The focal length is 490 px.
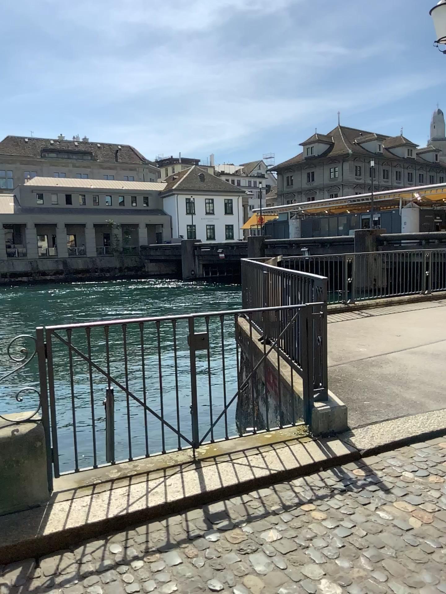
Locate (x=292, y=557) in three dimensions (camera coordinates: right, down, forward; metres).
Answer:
(0.33, 1.27, 2.39)

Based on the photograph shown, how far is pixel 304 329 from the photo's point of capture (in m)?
3.99

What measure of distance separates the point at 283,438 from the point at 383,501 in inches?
41.3

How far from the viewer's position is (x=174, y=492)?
3.10 metres

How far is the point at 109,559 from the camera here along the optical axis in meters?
2.49

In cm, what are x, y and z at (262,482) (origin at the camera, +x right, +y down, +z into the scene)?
(25, 120, 317)

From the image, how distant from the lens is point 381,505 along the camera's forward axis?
2783mm

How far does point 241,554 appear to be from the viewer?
96.0 inches

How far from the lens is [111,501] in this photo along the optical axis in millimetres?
3014

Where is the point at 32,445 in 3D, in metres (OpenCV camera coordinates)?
(-1.14, 0.90, 2.94)

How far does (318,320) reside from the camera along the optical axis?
4.03 meters

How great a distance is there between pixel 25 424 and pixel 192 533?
1162mm

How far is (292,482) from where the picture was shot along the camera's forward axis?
3148 mm

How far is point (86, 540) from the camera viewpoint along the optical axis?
2.67 m
